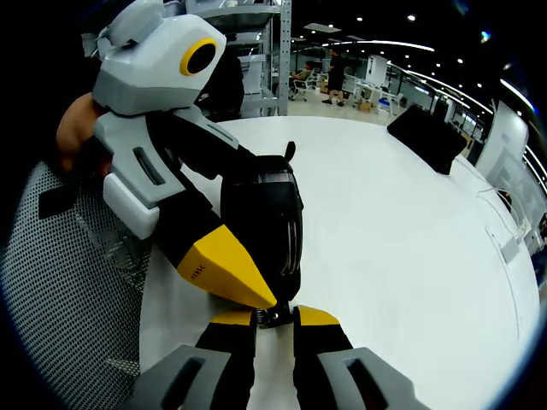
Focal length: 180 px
Input: The surface at (x=247, y=143) further away than the surface at (x=212, y=278)?
Output: yes
Input: How far away does the surface at (x=125, y=239) sit from the point where this was shot?
Output: 0.147 m
Input: Is the surface at (x=157, y=333) nearer to the camera than the surface at (x=150, y=200), or the other way round?
Output: the surface at (x=150, y=200)
